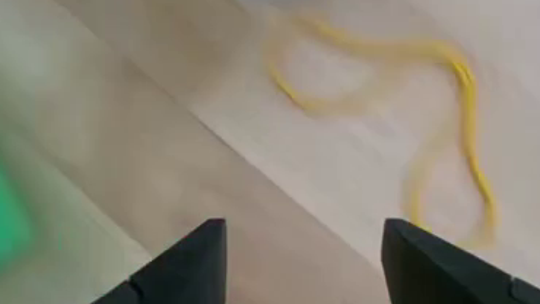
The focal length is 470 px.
Depth reading at the spot at pixel (313,103)? Roughly is fine. 0.18 m.
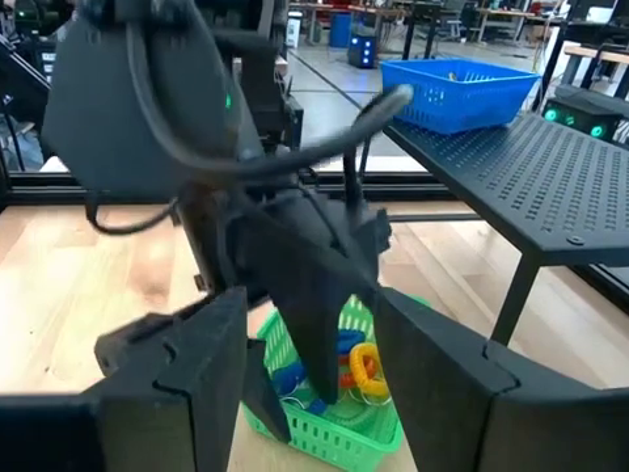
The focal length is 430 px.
Depth reading at the spot at pixel (375,45)? Roughly is fine. 5.44 m.
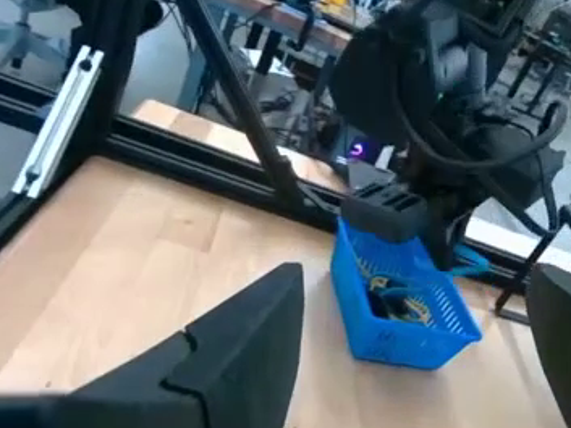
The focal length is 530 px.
Depth reading at the spot at pixel (224,180)? Roughly is fine. 0.60 m.
